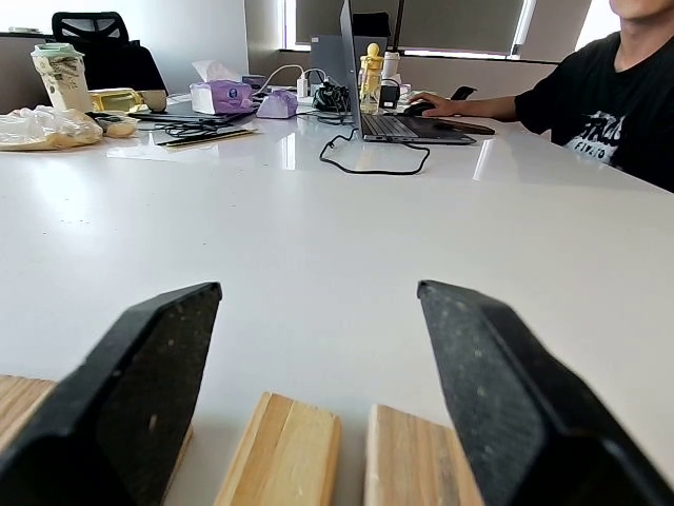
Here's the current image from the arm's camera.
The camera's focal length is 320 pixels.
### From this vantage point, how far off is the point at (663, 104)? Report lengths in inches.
I'd estimate 24.6 in.

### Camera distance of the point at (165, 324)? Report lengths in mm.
Depth: 70 mm.

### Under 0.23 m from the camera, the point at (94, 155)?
no

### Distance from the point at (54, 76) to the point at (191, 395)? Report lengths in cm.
Roughly 80.0 cm.

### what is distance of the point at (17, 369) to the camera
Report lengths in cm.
Estimated at 15.7 cm.

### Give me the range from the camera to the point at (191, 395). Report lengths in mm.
Close to 82 mm.

